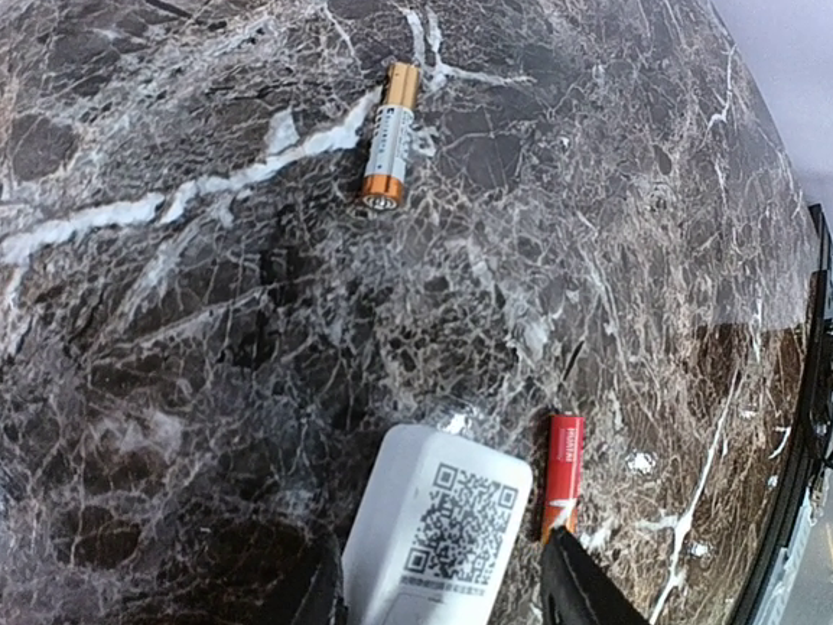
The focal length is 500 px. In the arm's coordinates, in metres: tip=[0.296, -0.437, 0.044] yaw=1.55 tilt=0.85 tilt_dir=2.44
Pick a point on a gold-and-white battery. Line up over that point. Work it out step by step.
Gold-and-white battery: pixel (384, 173)
Going straight down, the gripper lands at: (432, 549)
Offset right in the picture ≈ -0.005 m
Offset up in the picture ≈ 0.087 m
Picture right, in the arm's axes = (cos(yaw), sin(yaw)) = (cos(1.55), sin(1.55)) = (0.021, 1.000)
Picture up, in the arm's axes = (-sin(yaw), cos(yaw)) = (-1.000, 0.021)
Move = offset right × picture right + offset up × picture up = -0.005 × (0.021, 1.000) + 0.087 × (-1.000, 0.021) = (-0.087, -0.003) m
Goal = tip + move = (0.296, -0.437) + (-0.087, -0.003) = (0.209, -0.440) m
Distance to move = √((-0.087)² + (-0.003)²) = 0.087 m
Lined up already (within 0.02 m)? 0.087 ≥ 0.02, so no
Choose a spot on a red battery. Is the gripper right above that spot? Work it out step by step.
Red battery: pixel (568, 427)
Going straight down, the gripper lands at: (432, 549)
Offset right in the picture ≈ 0.062 m
Offset up in the picture ≈ 0.022 m
Picture right, in the arm's axes = (cos(yaw), sin(yaw)) = (cos(1.55), sin(1.55)) = (0.021, 1.000)
Picture up, in the arm's axes = (-sin(yaw), cos(yaw)) = (-1.000, 0.021)
Move = offset right × picture right + offset up × picture up = 0.062 × (0.021, 1.000) + 0.022 × (-1.000, 0.021) = (-0.021, 0.062) m
Goal = tip + move = (0.296, -0.437) + (-0.021, 0.062) = (0.275, -0.375) m
Distance to move = √((-0.021)² + 0.062²) = 0.065 m
Lined up (within 0.02 m)? 0.065 ≥ 0.02, so no
